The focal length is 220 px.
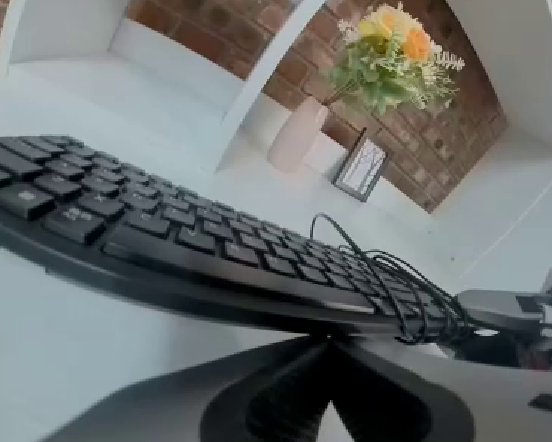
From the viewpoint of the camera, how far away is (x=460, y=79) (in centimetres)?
44.1

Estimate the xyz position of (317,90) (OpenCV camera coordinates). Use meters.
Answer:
(0.083, -0.299, 0.467)

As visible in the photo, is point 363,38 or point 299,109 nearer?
point 363,38

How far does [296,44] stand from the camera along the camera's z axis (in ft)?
1.316

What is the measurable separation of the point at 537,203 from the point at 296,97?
2.266 feet

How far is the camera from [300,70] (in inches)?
17.20

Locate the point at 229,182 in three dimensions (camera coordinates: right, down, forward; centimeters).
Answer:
(-5.2, -4.1, 24.8)

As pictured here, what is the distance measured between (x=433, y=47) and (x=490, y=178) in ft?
1.761

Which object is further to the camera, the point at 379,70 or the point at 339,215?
the point at 339,215

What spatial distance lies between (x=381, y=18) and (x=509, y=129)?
2.251 feet

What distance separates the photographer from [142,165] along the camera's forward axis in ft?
0.627

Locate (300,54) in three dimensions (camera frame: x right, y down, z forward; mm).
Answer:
(37, -353, 415)

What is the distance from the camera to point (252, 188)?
268 millimetres

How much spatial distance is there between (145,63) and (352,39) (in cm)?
34.4

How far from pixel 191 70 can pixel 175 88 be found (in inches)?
1.82

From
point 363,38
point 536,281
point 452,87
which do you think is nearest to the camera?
point 363,38

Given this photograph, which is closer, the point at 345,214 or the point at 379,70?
the point at 379,70

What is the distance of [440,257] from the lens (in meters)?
0.572

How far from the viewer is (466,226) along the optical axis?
52.3 centimetres

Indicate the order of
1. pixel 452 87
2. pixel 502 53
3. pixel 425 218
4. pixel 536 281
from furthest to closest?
pixel 425 218, pixel 452 87, pixel 536 281, pixel 502 53

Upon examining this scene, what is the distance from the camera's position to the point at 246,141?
1.202 feet

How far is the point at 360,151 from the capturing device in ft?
1.544

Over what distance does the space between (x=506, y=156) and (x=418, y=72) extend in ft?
1.866
